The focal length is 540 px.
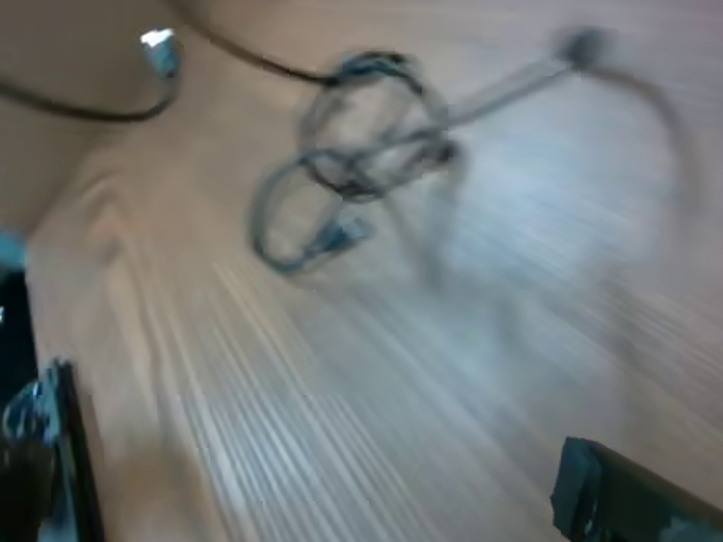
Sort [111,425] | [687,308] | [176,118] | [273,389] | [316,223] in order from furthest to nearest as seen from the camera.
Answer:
[176,118]
[111,425]
[316,223]
[273,389]
[687,308]

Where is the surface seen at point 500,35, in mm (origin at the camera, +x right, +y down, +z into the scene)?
(91, -156, 363)

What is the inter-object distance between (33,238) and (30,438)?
483 millimetres

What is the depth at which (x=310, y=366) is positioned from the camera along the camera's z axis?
0.344 metres

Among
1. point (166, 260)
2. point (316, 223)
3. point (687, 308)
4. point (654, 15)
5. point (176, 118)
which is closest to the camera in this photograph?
point (687, 308)

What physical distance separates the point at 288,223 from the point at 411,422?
0.646ft

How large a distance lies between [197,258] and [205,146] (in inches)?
5.99

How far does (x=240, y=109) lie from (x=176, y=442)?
0.338 meters

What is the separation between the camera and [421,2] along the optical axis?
1.421ft

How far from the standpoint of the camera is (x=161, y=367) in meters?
0.447

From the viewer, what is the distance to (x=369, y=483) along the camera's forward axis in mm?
284

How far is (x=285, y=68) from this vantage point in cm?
53.1

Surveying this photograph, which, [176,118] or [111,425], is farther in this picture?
[176,118]

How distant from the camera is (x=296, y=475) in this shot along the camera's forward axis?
0.314 meters

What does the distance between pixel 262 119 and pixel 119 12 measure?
41.5 centimetres

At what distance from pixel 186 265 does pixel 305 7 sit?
0.298 m

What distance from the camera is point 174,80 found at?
2.354 feet

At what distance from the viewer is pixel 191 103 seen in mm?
645

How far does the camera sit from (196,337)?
433mm

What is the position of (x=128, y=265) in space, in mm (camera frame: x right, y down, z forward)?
(-258, -6, 570)

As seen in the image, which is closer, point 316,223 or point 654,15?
point 654,15

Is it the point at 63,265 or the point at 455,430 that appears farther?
the point at 63,265

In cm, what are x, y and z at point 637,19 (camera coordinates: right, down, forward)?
(14.9, -13.7, 30.3)
